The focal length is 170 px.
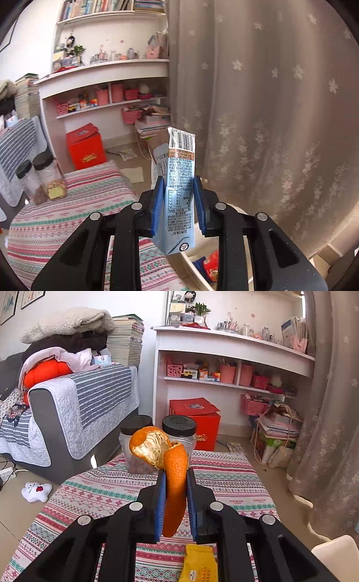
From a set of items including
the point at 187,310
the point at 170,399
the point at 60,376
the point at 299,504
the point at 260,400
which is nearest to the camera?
the point at 60,376

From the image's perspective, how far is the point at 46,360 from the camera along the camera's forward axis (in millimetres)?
544

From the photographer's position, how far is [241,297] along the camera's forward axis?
0.93 metres

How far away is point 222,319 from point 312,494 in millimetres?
1322

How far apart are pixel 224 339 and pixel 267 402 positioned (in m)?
0.64

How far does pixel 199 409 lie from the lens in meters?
1.06

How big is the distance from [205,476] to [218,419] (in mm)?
550

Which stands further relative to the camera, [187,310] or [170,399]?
[170,399]

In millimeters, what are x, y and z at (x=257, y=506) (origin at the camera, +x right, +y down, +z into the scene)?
(223, 202, 418)

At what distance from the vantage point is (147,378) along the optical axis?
1258 millimetres

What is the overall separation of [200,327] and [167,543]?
0.91 meters

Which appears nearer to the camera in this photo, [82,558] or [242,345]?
[82,558]

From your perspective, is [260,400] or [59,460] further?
[260,400]

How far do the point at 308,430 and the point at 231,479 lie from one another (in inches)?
24.71

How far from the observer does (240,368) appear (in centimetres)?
104.4

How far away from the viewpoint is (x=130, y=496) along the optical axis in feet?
1.41

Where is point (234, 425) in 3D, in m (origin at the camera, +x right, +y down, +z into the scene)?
(0.477, -0.096, 1.410)

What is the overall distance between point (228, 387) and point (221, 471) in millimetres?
918

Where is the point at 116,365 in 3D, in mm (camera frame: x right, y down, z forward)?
(-383, -431, 908)

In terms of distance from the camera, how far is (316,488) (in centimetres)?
65.7

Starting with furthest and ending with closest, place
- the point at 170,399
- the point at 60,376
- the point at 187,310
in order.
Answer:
the point at 170,399, the point at 187,310, the point at 60,376

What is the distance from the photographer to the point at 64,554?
0.04 metres

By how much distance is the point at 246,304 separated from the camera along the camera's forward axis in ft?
3.12
